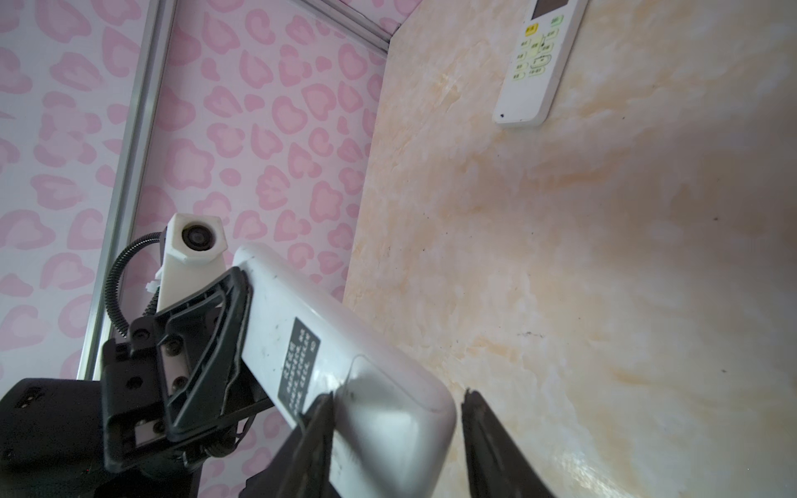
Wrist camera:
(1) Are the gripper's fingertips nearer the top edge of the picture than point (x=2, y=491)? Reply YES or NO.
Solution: YES
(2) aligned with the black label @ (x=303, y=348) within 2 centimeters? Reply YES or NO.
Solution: NO
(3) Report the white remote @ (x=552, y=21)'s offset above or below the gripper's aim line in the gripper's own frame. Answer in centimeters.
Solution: up 14.3 centimeters
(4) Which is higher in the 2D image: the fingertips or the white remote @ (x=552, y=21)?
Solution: the white remote @ (x=552, y=21)
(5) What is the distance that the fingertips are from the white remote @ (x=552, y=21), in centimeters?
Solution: 30.4 centimeters
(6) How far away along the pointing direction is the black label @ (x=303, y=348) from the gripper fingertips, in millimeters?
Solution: 20 millimeters
